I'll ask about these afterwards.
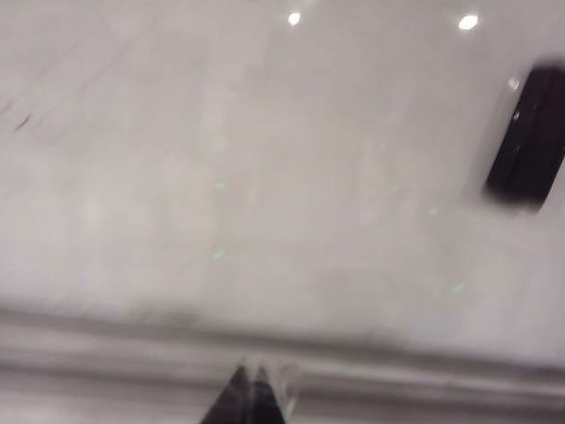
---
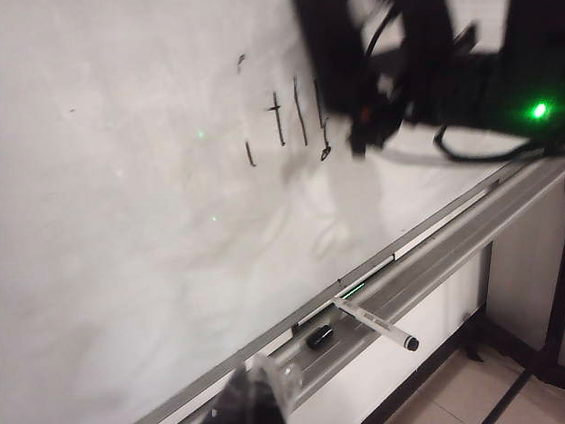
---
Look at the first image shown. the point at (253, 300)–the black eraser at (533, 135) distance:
31.0 cm.
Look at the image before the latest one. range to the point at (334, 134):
37.5 cm.
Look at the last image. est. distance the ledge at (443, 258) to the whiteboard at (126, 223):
45.0 cm.
